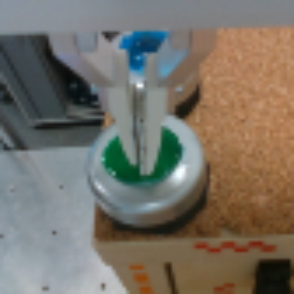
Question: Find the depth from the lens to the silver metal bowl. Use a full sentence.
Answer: The silver metal bowl sits 0.196 m from the camera.

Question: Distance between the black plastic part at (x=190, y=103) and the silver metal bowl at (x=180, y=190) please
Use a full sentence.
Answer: distance from the black plastic part at (x=190, y=103) to the silver metal bowl at (x=180, y=190) is roughly 0.086 m

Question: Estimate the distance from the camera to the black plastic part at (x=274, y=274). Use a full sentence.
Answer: The black plastic part at (x=274, y=274) appears at a camera distance of 0.243 m.

